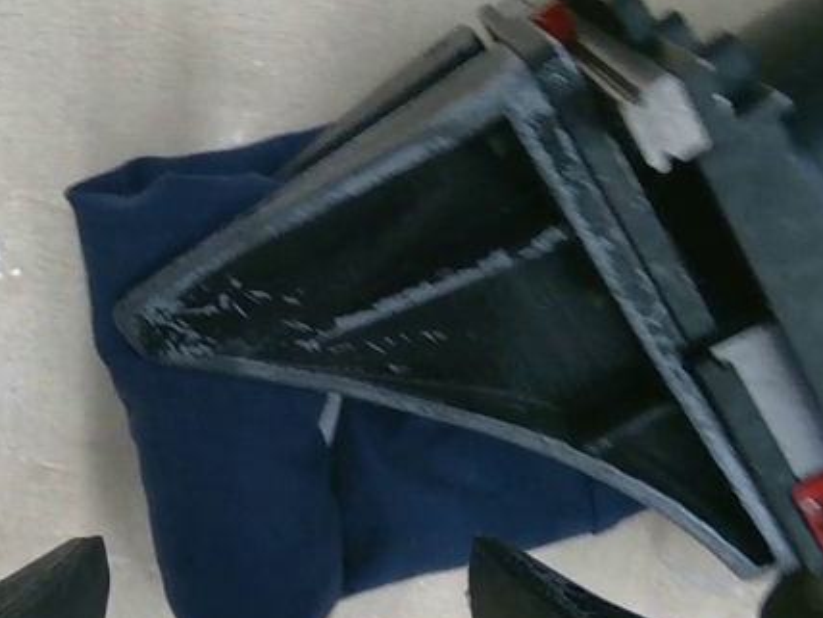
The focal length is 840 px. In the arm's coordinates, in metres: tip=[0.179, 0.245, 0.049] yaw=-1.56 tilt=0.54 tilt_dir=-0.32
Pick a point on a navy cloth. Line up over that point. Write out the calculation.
Navy cloth: pixel (299, 520)
Spot straight below the gripper: (274, 524)
Error right in the image ~ 0.005 m
Error up in the image ~ -0.001 m
Image right, in the arm's axes = (cos(yaw), sin(yaw)) = (cos(-1.56), sin(-1.56)) = (0.011, -1.000)
Image up, in the arm's axes = (-sin(yaw), cos(yaw)) = (1.000, 0.011)
Move = error right * image right + error up * image up = 0.005 * (0.011, -1.000) + (-0.001) * (1.000, 0.011) = (-0.001, -0.005) m
Target = tip + move = (0.179, 0.245) + (-0.001, -0.005) = (0.178, 0.240) m
Distance to move = sqrt((-0.001)**2 + (-0.005)**2) = 0.005 m
Lined up before moving (within 0.02 m)? 0.005 < 0.02, so yes
